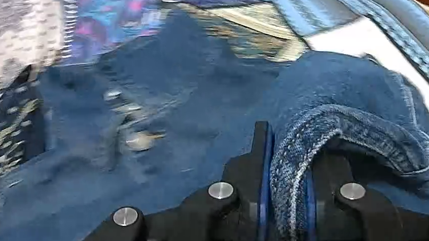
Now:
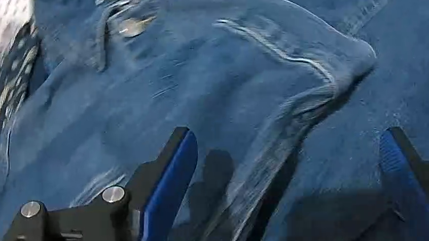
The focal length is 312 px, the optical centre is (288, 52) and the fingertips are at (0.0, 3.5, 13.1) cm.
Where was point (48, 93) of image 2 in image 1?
[49, 174]
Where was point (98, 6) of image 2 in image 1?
[107, 106]
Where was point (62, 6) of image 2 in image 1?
[69, 90]
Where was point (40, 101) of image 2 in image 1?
[39, 176]
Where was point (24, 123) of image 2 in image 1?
[21, 190]
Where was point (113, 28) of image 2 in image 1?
[122, 137]
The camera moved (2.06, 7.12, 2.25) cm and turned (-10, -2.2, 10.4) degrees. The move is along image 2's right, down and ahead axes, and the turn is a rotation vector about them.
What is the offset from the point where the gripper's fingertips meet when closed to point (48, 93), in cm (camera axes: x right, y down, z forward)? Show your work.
In image 1: (49, 174)
Lens distortion: too large to triangulate
Depth ≈ 20.9 cm
Right of the camera ≈ -20.8 cm
Down from the camera ≈ 3.6 cm
Offset = (right, down, depth) - fingertips = (-20.8, 3.6, 20.9) - (0.0, 3.5, 13.1) = (-20.8, 0.1, 7.8) cm
Would closing now pinch that exact spot? no
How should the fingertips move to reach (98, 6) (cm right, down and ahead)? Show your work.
In image 1: (107, 106)
Lens distortion: too large to triangulate
Depth ≈ 22.3 cm
Right of the camera ≈ -15.9 cm
Down from the camera ≈ -3.8 cm
Offset = (right, down, depth) - fingertips = (-15.9, -3.8, 22.3) - (0.0, 3.5, 13.1) = (-15.9, -7.3, 9.2) cm
Would closing now pinch that exact spot? no
